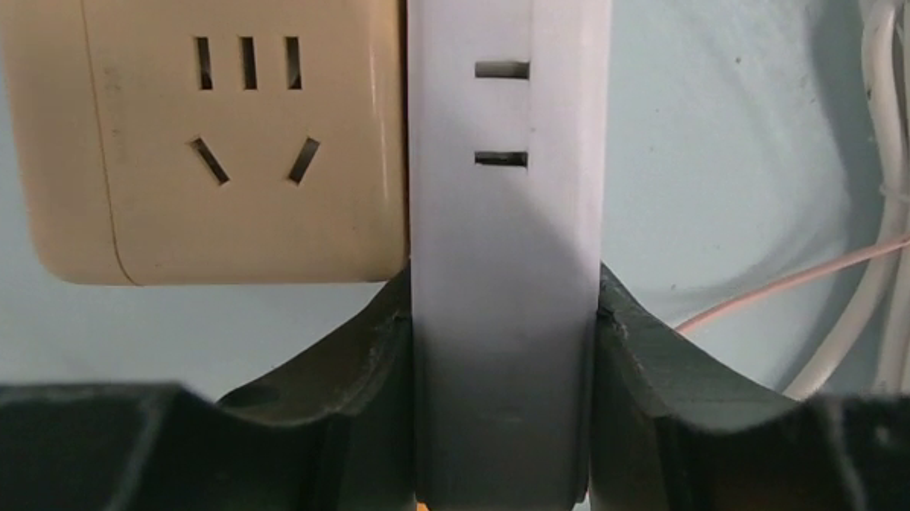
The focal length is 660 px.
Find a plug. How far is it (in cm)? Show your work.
Location: (201, 28)
Edges: (10, 103), (402, 93)
Size in pixels = √((402 − 10)² + (103 − 93)²) = 392 px
Physical size ≈ 5.6 cm
Depth = focal length × physical size ÷ size in pixels = 660 × 5.6 ÷ 392 = 9.4 cm
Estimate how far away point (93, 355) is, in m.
0.20
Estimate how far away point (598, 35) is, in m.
0.09
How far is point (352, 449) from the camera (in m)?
0.07
